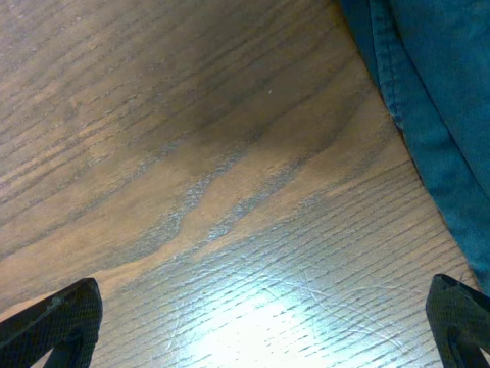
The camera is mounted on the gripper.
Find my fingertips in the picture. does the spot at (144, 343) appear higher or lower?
In the picture, the spot at (144, 343) appears lower than the fingertips.

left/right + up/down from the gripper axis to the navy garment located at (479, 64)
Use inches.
Go 4.0 in to the right and 2.3 in up.

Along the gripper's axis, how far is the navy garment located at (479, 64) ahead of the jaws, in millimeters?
Around 92 mm to go.

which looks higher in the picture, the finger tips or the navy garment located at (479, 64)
In the picture, the navy garment located at (479, 64) appears higher than the finger tips.

